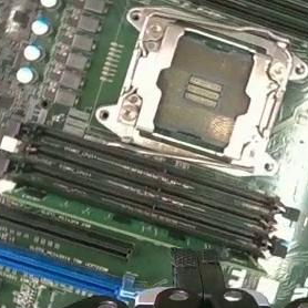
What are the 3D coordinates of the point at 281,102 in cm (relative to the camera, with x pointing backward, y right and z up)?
(-23.5, 7.0, 2.8)

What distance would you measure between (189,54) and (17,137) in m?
0.100

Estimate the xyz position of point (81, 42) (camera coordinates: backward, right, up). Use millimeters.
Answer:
(-229, -38, 59)

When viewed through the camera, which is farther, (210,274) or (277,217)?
(277,217)

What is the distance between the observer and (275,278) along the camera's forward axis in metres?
0.245

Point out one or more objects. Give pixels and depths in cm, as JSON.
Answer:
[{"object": "CPU socket", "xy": [203, 89], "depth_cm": 23.3}]

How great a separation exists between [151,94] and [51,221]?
0.089 metres

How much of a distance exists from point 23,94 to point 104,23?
58 millimetres

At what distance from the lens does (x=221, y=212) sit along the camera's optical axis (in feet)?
0.779

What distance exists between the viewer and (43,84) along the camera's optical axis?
237 millimetres

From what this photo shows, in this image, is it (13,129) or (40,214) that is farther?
(40,214)

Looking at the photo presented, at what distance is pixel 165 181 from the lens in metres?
0.240

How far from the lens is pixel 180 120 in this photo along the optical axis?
23.5 cm

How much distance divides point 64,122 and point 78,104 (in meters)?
0.012

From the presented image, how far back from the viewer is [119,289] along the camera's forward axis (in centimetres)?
23.6

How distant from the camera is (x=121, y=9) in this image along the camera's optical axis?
23.3 cm

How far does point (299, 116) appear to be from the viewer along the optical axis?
236 mm
